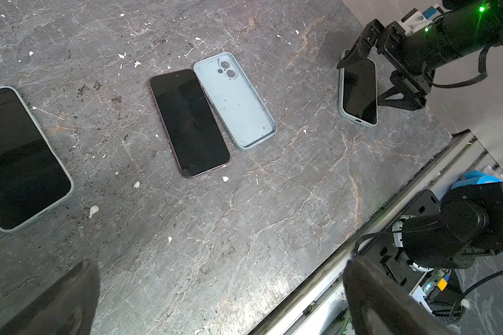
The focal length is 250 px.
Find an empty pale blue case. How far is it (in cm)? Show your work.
Pixel: (236, 100)
Opposite edges: (208, 58), (260, 142)
Apparent size = √((260 − 208)² + (142 − 58)²) = 99 px
Actual size ≈ 15.2 cm
Depth = focal length × actual size ÷ apparent size = 250 × 15.2 ÷ 99 = 38.4 cm
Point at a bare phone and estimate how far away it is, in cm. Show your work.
Pixel: (189, 124)
Opposite edges: (171, 72), (208, 170)
Apparent size = √((208 − 171)² + (170 − 72)²) = 105 px
Actual size ≈ 14.5 cm
Depth = focal length × actual size ÷ apparent size = 250 × 14.5 ÷ 105 = 34.5 cm
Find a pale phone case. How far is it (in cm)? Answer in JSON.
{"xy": [358, 90], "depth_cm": 47.2}
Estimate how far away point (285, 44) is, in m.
0.477
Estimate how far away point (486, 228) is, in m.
0.266
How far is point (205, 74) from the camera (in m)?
0.397
